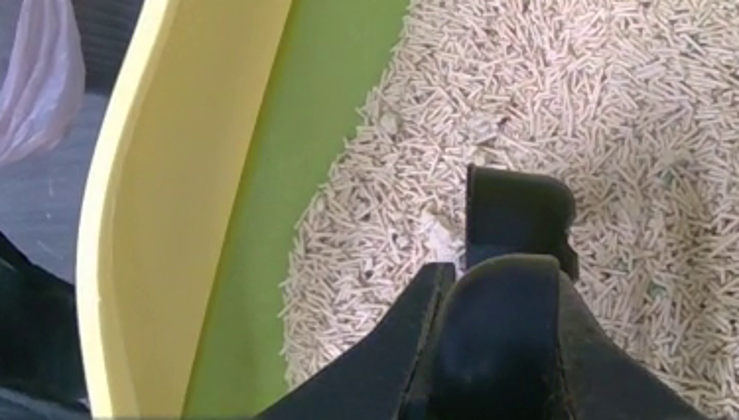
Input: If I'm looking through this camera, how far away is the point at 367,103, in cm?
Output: 32.4 cm
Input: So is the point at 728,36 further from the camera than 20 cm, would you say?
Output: yep
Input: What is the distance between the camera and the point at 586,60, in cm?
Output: 27.6 cm
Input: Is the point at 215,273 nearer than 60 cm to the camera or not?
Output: yep
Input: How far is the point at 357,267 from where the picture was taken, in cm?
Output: 31.9 cm
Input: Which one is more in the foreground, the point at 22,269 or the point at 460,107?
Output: the point at 460,107
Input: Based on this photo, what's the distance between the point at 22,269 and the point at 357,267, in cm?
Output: 15.1 cm
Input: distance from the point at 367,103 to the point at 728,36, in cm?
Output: 13.5 cm
